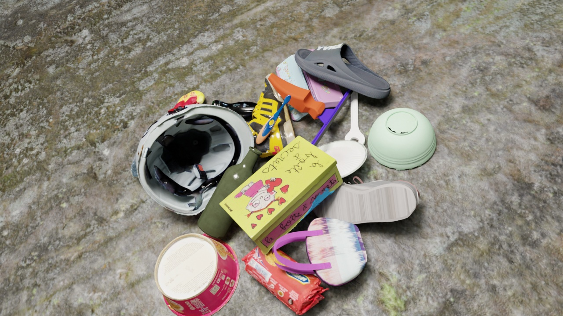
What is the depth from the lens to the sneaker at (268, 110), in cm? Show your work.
Edge pixels: (264, 79), (285, 145)
Actual span parallel to the image plane ≈ 17.5 cm
Span in the image = sqrt((285 - 264)^2 + (145 - 79)^2) = 69 px
Focal length ≈ 400 px
Depth = focal length * actual span / span in the image = 400 * 17.5 / 69 = 101.4 cm
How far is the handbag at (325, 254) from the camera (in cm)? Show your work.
Edge pixels: (272, 251), (366, 251)
Actual span parallel to the image plane ≈ 17.6 cm
Span in the image = 366 - 272 = 94 px
Depth = focal length * actual span / span in the image = 400 * 17.6 / 94 = 74.9 cm
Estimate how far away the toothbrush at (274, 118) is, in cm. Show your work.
Edge pixels: (290, 95), (256, 143)
Actual span parallel to the image plane ≈ 13.4 cm
Span in the image = sqrt((290 - 256)^2 + (143 - 95)^2) = 59 px
Depth = focal length * actual span / span in the image = 400 * 13.4 / 59 = 90.8 cm
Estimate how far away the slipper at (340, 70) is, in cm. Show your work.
Edge pixels: (295, 52), (390, 87)
Actual span parallel to the image plane ≈ 24.9 cm
Span in the image = sqrt((390 - 295)^2 + (87 - 52)^2) = 101 px
Depth = focal length * actual span / span in the image = 400 * 24.9 / 101 = 98.6 cm
